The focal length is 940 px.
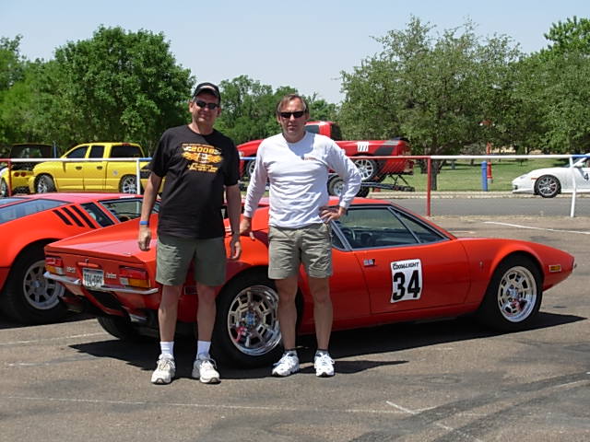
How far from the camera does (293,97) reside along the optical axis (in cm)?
621

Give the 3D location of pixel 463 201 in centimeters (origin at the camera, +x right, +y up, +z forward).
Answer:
(431, 51, 2409)

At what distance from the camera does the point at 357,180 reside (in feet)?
20.9

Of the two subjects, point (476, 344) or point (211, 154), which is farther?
point (476, 344)

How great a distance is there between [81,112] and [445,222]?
136 ft

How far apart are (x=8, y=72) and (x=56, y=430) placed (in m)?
79.5

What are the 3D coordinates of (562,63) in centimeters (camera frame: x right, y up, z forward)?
(1825, 1071, 6412)

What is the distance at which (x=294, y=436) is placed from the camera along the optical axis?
4.80 meters

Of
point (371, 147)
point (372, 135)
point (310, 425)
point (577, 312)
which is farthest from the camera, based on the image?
point (372, 135)

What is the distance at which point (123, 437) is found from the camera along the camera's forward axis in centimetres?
479

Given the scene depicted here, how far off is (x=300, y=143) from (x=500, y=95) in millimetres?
37701

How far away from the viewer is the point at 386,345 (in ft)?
23.7

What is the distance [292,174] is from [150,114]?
49948 millimetres

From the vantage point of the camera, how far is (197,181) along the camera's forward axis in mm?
5957

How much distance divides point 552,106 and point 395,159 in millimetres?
32501

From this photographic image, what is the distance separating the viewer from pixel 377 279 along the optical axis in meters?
6.91

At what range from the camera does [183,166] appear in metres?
5.95

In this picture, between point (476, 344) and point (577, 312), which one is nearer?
point (476, 344)

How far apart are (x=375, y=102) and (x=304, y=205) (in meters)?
38.7

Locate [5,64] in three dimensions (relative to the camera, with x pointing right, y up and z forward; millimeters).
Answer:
(-24321, 13108, 78938)

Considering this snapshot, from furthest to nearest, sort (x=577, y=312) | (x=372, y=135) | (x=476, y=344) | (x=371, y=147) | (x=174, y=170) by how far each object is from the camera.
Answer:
(x=372, y=135), (x=371, y=147), (x=577, y=312), (x=476, y=344), (x=174, y=170)

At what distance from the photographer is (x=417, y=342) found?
7.34 metres

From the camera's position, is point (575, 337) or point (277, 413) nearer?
point (277, 413)
